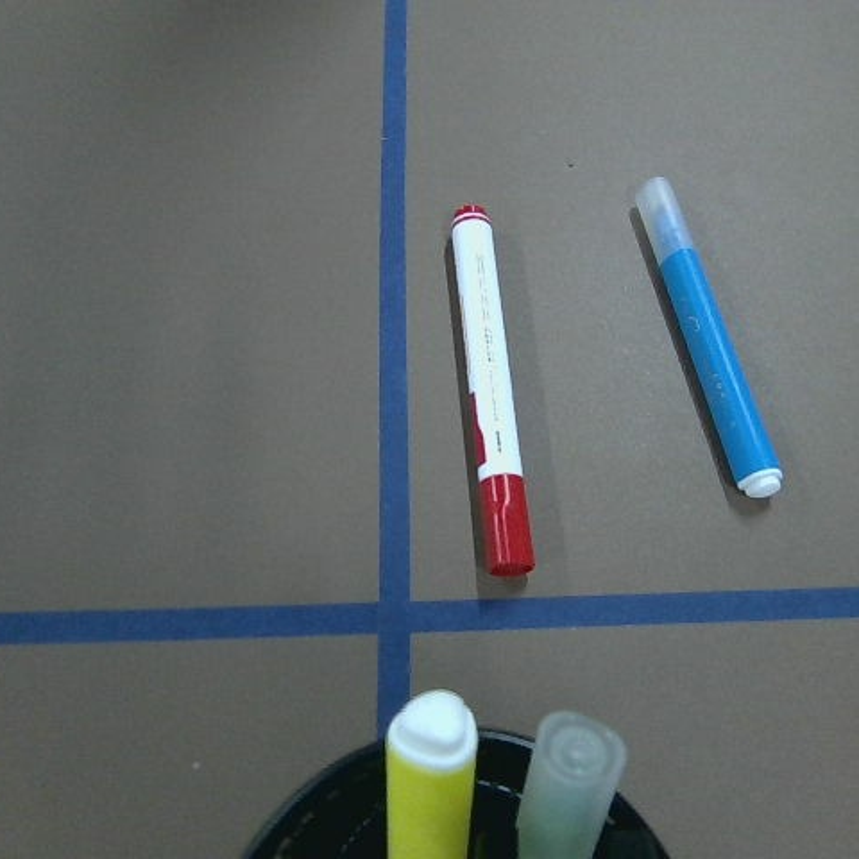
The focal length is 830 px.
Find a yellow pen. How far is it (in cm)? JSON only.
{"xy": [430, 779], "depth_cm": 16.9}
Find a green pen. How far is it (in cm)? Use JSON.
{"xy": [568, 788], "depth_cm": 16.9}
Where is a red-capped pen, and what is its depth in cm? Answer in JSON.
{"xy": [489, 403], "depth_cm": 28.3}
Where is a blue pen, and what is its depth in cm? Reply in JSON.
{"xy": [711, 364], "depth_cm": 29.3}
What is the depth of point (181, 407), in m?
0.291
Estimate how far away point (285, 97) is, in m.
0.353
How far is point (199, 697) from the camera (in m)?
0.250
